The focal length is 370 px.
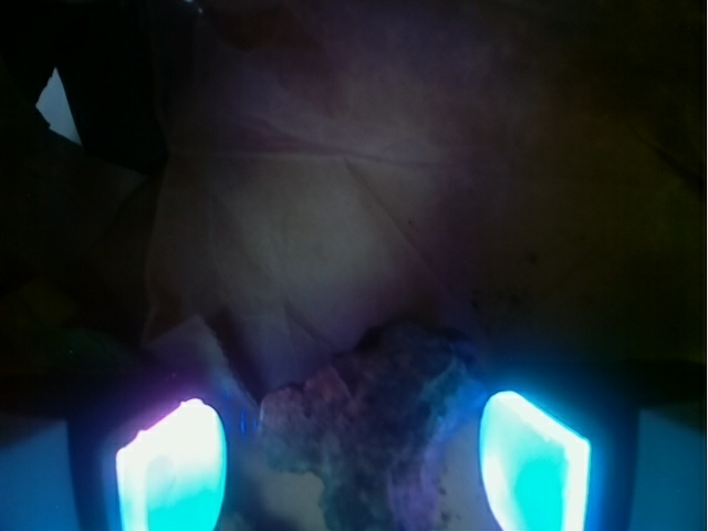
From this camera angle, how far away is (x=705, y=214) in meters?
0.085

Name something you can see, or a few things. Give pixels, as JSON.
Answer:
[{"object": "rock", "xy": [371, 425]}]
